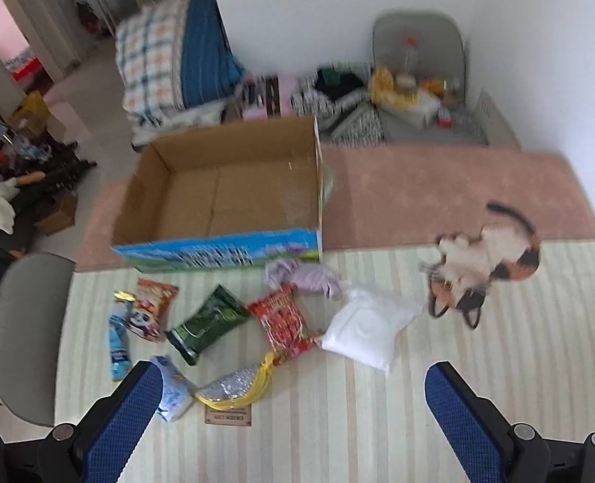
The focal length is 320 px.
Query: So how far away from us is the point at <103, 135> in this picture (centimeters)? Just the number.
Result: 203.3
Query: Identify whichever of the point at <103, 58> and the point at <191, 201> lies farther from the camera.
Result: point at <103, 58>
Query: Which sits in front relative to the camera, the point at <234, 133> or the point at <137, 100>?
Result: point at <234, 133>
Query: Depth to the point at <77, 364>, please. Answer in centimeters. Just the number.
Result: 46.4
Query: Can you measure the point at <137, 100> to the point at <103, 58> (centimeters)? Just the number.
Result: 328.3
